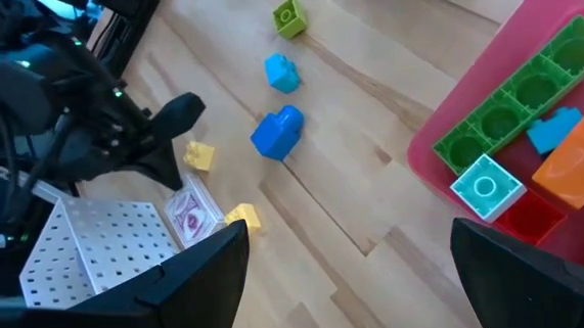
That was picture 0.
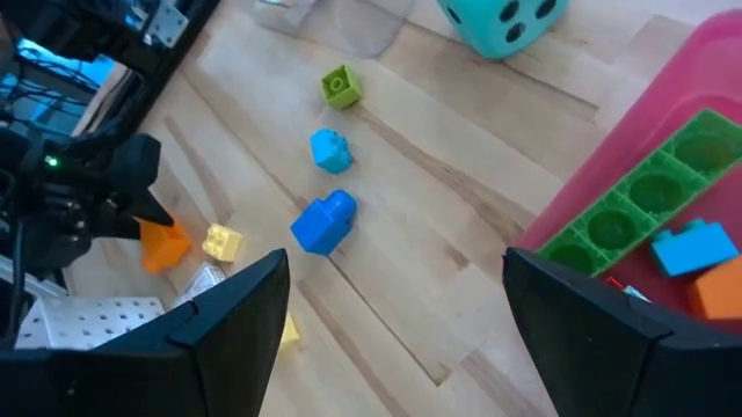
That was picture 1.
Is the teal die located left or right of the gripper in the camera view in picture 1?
Right.
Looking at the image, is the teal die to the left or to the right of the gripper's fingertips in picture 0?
Right.
